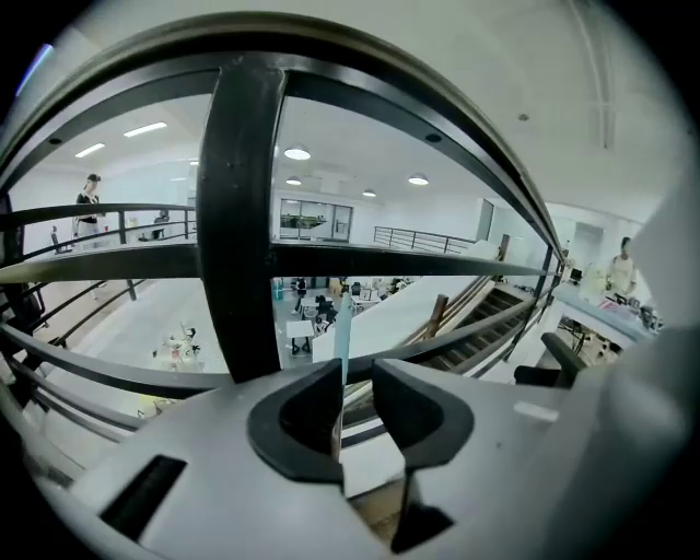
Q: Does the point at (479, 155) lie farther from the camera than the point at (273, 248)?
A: Yes
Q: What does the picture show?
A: A fisheye view past dark gripper jaws and a black metal railing into a bright white indoor space with stairs and a lower floor.
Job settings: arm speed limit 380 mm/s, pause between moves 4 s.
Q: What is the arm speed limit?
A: The arm speed limit is 380 mm/s.
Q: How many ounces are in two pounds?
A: 32 ounces
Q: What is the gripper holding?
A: Nothing clearly visible
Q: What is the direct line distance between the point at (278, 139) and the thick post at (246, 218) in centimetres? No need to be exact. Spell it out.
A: Eight centimetres
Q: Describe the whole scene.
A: A gripper with two dark jaws is in front of a black metal railing on an upper level. Beyond it are a staircase, a lower floor with desks and chairs, and white walls with ceiling lights. A person in a dark cap stands on the left, and another figure is on the right.
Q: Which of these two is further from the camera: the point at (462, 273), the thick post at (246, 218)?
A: The point at (462, 273)
